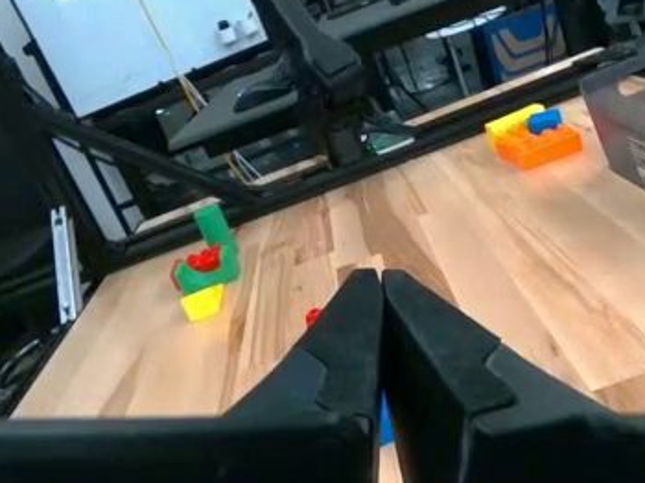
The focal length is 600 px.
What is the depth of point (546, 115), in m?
0.640
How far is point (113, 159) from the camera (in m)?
0.777
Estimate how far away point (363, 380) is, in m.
0.066
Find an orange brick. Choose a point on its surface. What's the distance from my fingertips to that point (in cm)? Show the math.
Where the fingertips would meet: pixel (387, 292), depth ≈ 10.9 cm
Orange brick: pixel (527, 150), depth ≈ 60.9 cm
Ahead = object depth − fingertip depth = 60.9 − 10.9 = 50.0 cm
Right of the fingertips ≈ 19.1 cm
Down from the fingertips ≈ -5.9 cm
Total distance = √(ahead² + right² + down²) = √(50.0² + 19.1² + (-5.9)²) = 53.8 cm
